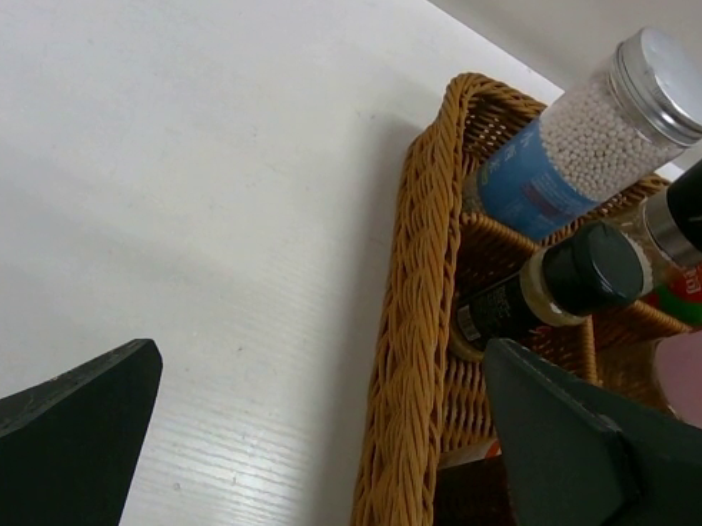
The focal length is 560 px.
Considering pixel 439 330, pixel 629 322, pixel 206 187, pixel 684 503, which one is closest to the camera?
pixel 684 503

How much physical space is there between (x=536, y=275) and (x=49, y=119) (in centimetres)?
25.1

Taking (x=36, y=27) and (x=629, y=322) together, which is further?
(x=629, y=322)

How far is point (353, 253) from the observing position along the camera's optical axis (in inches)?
12.98

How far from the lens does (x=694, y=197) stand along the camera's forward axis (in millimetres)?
309

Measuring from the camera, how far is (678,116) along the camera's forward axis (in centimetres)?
24.9

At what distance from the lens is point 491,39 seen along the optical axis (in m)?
0.533

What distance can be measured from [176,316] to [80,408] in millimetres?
158

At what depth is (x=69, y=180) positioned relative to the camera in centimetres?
26.6

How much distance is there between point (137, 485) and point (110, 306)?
7.9cm

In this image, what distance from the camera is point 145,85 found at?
0.312 m

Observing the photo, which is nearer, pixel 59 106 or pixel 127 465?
pixel 127 465

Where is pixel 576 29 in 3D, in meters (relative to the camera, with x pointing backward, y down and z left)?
(-0.538, -0.220, -0.213)

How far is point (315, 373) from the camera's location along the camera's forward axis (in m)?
0.282

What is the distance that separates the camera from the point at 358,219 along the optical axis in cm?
34.3

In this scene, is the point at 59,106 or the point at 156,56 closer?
the point at 59,106

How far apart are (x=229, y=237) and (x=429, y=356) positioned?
0.404ft

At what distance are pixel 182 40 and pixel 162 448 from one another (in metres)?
0.241

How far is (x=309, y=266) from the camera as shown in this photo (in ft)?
1.016

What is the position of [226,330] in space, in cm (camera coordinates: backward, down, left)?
(-26.9, 3.3, 6.1)

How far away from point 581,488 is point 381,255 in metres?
0.254

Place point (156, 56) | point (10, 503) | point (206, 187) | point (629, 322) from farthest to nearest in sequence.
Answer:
point (629, 322) > point (156, 56) > point (206, 187) > point (10, 503)

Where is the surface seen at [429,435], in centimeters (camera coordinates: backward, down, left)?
(-22.9, 7.2, -3.3)
